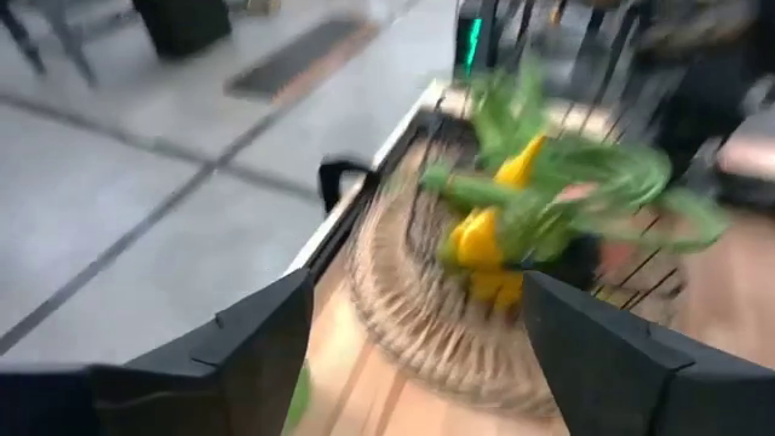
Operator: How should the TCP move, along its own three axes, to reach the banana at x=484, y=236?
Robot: right by 7.0 cm; down by 7.1 cm; forward by 21.2 cm
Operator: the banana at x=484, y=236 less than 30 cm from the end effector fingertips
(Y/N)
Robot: Y
